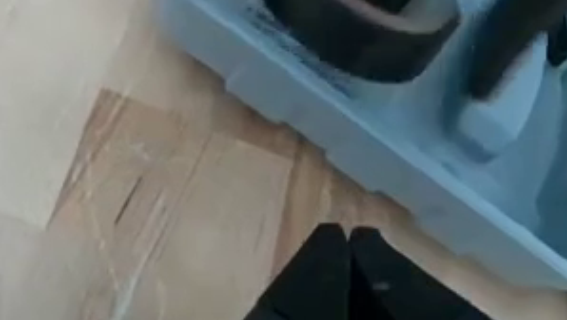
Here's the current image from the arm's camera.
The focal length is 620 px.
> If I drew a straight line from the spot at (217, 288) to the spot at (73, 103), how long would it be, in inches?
Approximately 2.0 in.
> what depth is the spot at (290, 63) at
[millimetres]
126 mm from the camera.
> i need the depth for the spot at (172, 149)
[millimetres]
141 mm, roughly.
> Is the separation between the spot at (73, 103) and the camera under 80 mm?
no
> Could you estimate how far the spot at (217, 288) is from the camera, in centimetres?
Estimated at 13.3 cm.
